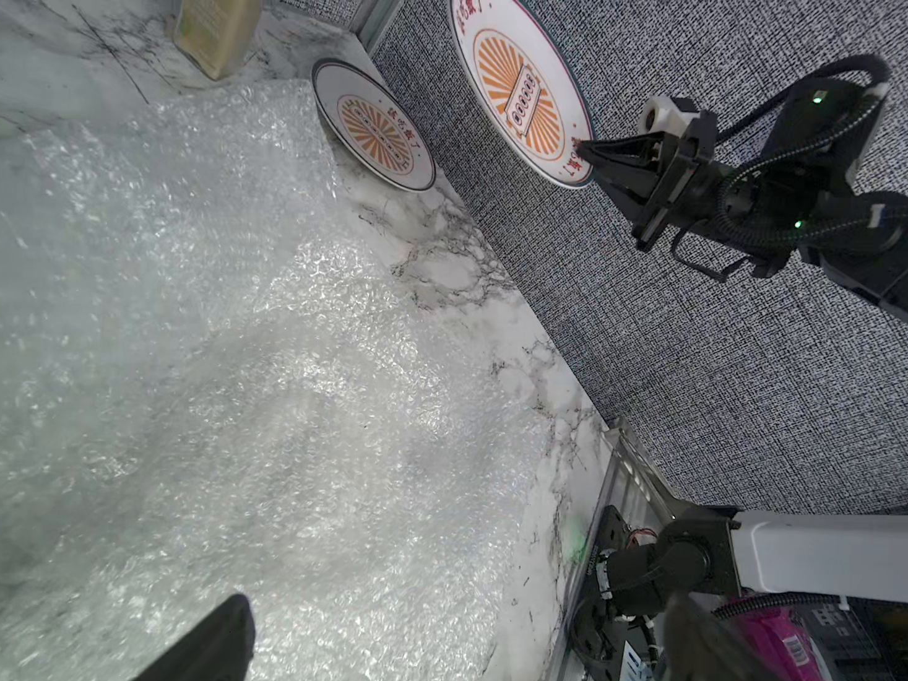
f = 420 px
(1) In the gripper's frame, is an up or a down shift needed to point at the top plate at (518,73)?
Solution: up
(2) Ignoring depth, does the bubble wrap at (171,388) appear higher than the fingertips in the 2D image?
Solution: yes
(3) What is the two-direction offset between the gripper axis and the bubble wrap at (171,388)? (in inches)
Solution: 6 inches to the left; 1 inch down
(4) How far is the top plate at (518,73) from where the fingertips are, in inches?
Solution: around 15 inches
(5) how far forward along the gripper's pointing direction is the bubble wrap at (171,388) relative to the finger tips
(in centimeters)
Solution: around 15 centimeters
